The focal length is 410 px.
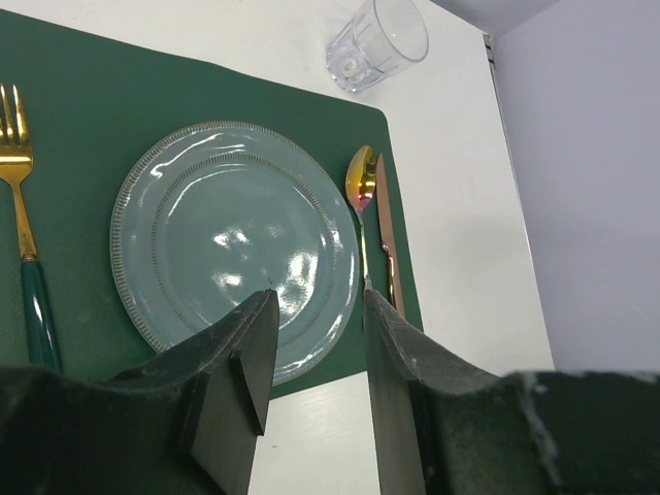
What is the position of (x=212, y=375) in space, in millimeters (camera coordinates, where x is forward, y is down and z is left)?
(70, 22, 21)

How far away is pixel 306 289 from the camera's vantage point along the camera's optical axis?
1.218ft

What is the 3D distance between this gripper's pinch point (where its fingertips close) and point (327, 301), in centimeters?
23.0

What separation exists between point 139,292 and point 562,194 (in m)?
0.70

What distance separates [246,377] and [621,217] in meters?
0.73

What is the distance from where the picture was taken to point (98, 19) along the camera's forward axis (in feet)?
1.01

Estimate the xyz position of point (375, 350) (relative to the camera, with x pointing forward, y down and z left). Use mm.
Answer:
(106, 26, -11)

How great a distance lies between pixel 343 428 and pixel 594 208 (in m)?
0.57

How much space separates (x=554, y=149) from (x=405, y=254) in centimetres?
43.3

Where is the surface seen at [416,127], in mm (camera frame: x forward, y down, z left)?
(545, -168, -110)

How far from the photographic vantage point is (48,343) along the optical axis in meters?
0.25

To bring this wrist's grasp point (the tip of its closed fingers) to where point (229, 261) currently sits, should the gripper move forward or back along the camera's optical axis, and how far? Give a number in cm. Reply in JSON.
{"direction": "forward", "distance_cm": 18.2}

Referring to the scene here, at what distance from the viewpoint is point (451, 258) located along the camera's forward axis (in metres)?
0.54

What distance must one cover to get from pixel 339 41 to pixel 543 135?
477mm

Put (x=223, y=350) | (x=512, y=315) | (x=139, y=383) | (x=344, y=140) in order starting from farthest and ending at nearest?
(x=512, y=315) > (x=344, y=140) > (x=223, y=350) > (x=139, y=383)

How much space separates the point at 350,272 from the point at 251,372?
0.30 metres

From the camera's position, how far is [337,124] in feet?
1.48

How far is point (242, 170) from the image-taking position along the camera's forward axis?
0.35 metres

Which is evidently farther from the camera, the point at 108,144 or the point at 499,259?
the point at 499,259

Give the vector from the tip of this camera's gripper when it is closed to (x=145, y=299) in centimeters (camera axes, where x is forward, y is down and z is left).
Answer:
(12.6, 1.7, 12.5)

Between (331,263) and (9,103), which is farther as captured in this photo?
(331,263)

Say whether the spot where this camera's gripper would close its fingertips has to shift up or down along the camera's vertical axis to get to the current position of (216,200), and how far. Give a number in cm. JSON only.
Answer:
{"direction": "up", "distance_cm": 5.8}

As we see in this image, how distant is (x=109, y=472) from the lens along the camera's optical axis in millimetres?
45

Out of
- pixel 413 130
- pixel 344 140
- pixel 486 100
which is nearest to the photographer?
pixel 344 140

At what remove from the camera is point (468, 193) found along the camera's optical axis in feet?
1.96

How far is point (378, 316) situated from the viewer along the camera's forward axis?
0.11m

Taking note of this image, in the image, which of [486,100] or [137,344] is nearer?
[137,344]
